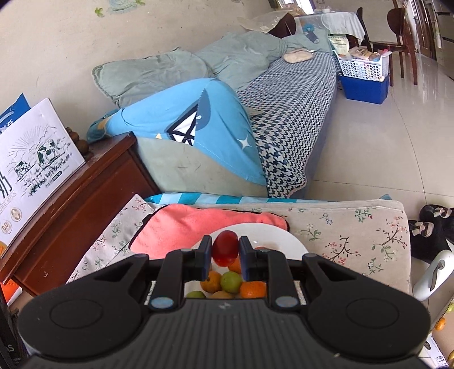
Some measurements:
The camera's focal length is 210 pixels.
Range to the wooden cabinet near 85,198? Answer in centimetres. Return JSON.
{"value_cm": 41.1}
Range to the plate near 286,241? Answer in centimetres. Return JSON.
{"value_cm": 28.6}
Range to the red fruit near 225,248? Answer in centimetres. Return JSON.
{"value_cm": 12.9}
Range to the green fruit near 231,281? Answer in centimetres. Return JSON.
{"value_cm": 24.8}
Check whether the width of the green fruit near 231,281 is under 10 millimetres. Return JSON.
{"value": false}
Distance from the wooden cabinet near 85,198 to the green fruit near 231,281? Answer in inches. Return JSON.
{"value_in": 14.9}
